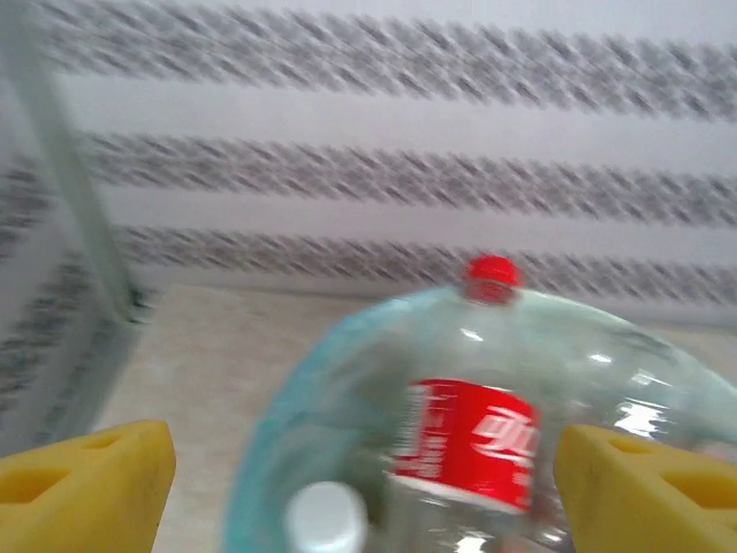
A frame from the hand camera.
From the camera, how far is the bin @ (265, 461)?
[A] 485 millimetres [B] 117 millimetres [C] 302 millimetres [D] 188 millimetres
D
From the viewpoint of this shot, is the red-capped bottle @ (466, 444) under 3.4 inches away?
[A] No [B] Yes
A
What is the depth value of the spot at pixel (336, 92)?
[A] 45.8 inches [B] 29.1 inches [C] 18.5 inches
C
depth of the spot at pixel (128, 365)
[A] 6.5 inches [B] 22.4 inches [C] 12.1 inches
B
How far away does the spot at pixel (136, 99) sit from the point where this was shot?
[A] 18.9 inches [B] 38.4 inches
A
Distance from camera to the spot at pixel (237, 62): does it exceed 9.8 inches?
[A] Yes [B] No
A
